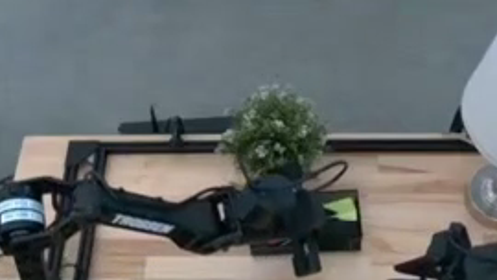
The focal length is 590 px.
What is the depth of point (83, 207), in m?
0.710
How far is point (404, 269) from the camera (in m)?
0.893
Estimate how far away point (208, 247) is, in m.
0.856
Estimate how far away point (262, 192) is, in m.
0.833
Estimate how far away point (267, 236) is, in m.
0.914
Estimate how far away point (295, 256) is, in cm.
95.6
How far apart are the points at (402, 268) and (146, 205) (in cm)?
38.5
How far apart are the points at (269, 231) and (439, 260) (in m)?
0.274
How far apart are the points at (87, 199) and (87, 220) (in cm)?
2.5
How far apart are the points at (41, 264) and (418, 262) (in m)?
0.531
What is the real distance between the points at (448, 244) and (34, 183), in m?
0.533
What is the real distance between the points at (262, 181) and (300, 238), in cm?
15.7
